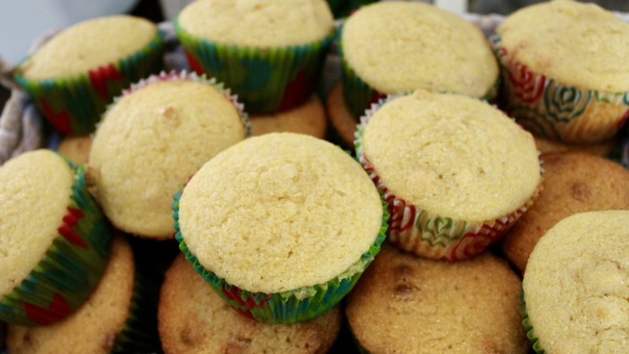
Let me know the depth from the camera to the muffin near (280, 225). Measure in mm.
242 mm
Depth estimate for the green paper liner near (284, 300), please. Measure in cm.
24.5 cm
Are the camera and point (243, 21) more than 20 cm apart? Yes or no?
yes
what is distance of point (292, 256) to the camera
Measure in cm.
24.1 cm
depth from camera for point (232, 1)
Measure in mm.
334 mm
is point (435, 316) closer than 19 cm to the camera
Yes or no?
no
